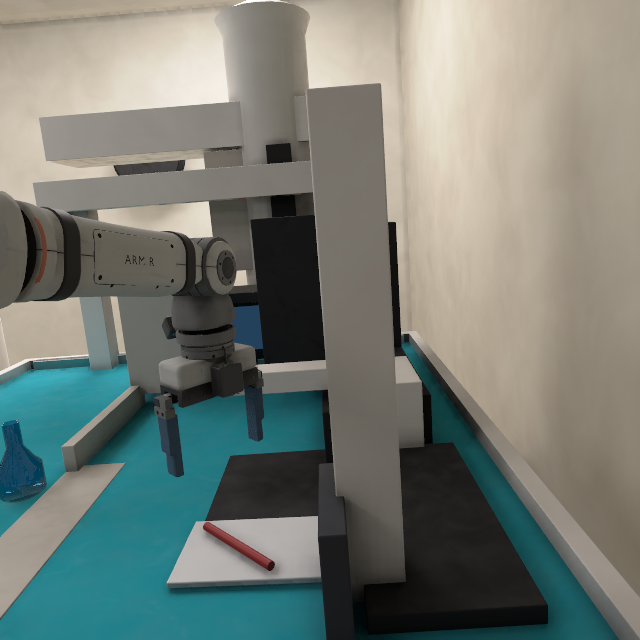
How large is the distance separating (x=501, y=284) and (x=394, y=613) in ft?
6.36

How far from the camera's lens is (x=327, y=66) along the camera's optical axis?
4.43 metres

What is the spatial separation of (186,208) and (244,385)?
14.101 feet

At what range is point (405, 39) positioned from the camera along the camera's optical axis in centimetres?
413.0

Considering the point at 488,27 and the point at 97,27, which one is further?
the point at 97,27

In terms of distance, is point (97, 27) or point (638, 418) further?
point (97, 27)

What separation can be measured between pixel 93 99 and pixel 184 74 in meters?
0.82

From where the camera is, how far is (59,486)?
2.963ft

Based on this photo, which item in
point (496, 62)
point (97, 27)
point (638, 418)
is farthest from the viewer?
point (97, 27)

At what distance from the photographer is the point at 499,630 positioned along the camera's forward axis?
528 millimetres

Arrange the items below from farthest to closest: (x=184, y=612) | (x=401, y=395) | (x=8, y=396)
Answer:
1. (x=8, y=396)
2. (x=401, y=395)
3. (x=184, y=612)

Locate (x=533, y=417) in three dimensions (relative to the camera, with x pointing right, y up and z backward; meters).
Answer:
(0.825, -0.377, -2.017)

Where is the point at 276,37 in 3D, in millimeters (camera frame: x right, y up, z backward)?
(-127, 827, -1527)

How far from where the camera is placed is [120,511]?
0.81m

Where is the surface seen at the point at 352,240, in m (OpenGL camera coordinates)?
(0.032, 0.077, -0.506)

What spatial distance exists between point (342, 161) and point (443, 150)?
9.476 feet

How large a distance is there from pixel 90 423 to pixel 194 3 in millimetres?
4283

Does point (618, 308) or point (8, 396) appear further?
point (8, 396)

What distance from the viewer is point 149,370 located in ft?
4.21

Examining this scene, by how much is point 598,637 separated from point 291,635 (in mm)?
304

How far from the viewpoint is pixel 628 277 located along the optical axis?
1314 mm

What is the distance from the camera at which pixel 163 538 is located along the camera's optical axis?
2.397 feet

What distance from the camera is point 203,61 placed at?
4.42m
